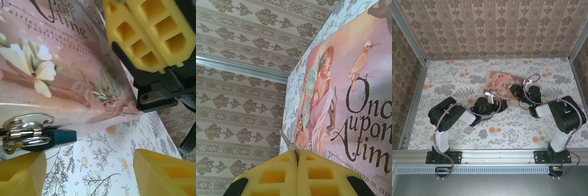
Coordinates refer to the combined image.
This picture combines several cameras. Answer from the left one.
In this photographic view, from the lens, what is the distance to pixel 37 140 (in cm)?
7.1

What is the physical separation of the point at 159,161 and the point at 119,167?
17.9cm

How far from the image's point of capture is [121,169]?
240 mm

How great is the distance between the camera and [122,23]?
0.10 metres

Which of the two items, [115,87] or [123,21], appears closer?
[123,21]

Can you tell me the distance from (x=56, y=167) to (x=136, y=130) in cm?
23.7

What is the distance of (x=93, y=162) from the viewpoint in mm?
198

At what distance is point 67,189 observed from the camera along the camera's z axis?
0.499 ft

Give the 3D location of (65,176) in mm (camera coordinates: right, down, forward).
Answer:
(-32, 79, 157)

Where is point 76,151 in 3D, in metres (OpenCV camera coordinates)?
(-0.025, 0.063, 0.184)

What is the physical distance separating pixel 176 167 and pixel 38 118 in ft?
0.22

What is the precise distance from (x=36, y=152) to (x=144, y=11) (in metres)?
0.10

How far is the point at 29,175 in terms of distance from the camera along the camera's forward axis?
6.8 centimetres

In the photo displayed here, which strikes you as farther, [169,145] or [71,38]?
[169,145]

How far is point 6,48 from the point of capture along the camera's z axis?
2.40 inches

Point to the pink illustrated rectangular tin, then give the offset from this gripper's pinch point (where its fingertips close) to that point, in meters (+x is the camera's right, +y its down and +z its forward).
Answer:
(37,49), offset (-0.025, -0.059, -0.017)

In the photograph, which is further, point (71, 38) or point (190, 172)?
point (71, 38)

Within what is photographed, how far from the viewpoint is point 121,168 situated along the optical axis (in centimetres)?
24.1
